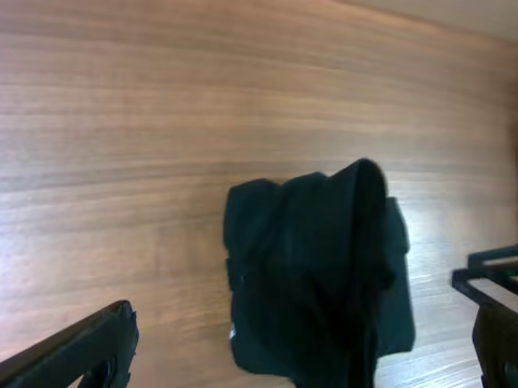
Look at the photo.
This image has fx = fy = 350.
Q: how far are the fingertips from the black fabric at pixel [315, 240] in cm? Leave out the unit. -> 24.9
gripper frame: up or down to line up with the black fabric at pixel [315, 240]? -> down
